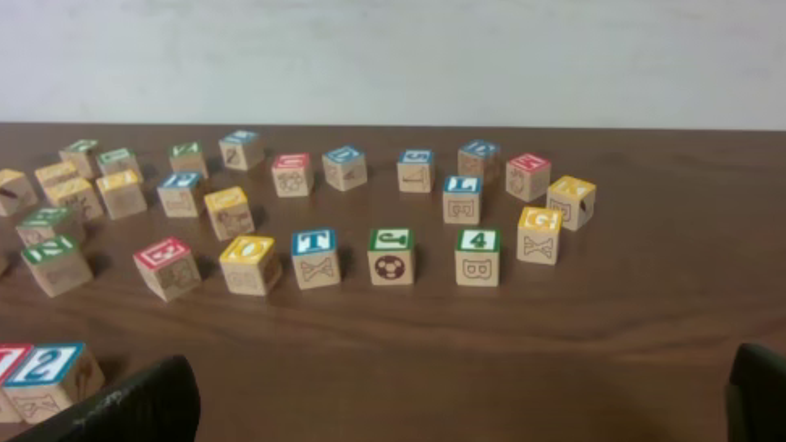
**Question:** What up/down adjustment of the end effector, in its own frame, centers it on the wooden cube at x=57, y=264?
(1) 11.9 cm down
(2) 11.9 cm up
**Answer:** (1) 11.9 cm down

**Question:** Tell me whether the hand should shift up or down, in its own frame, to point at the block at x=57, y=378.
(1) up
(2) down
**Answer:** (2) down

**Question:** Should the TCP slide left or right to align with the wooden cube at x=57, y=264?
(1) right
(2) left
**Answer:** (2) left

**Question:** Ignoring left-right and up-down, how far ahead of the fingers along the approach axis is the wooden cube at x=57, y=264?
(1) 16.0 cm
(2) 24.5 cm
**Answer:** (2) 24.5 cm

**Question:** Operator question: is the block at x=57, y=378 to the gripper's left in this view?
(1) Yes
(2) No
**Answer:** (1) Yes

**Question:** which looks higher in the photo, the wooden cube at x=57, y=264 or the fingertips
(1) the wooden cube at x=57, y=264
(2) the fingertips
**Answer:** (1) the wooden cube at x=57, y=264

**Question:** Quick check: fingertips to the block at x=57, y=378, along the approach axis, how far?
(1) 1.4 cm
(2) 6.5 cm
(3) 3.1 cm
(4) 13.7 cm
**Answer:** (4) 13.7 cm

